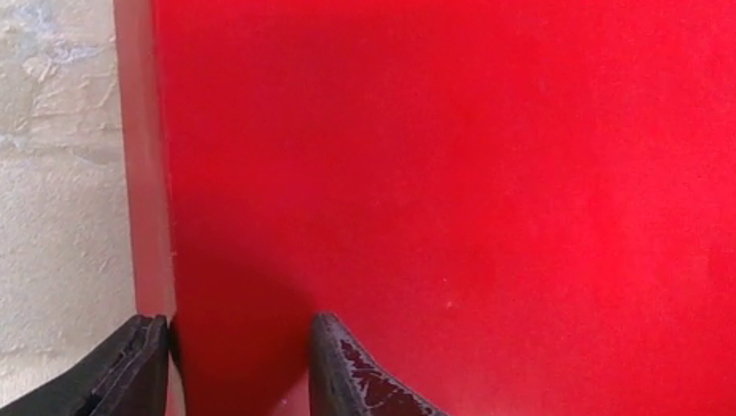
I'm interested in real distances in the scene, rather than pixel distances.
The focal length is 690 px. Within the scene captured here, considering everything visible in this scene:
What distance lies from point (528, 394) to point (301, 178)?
79mm

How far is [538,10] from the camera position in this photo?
178 millimetres

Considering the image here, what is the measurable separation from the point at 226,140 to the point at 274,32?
2.6 centimetres

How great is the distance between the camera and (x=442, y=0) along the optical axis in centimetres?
16.7

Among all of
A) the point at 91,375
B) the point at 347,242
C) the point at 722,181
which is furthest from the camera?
the point at 722,181

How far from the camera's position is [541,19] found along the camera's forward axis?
178mm

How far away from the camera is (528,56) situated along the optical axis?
0.177 meters

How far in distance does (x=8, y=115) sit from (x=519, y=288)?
5.72 inches

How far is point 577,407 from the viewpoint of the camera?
0.180 metres

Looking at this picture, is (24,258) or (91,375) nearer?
(91,375)

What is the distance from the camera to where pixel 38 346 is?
0.598ft

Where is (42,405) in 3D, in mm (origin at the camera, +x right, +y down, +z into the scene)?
(-44, 27, 86)

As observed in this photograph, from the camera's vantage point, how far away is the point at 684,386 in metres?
0.195

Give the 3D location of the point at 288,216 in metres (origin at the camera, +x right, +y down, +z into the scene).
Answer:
(-0.018, 0.002, 0.149)

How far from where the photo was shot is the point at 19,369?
0.180 m

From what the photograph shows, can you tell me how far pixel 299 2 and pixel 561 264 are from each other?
92mm

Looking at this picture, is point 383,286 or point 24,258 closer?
point 383,286

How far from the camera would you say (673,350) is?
0.195 metres

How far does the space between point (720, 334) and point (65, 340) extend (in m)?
0.183

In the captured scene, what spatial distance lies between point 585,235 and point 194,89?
4.17 inches

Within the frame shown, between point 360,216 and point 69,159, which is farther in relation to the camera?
point 69,159

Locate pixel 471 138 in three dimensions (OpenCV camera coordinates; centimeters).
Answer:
(2.4, -1.7, 16.9)

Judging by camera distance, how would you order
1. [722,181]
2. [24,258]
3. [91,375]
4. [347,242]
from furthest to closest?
[722,181]
[24,258]
[347,242]
[91,375]
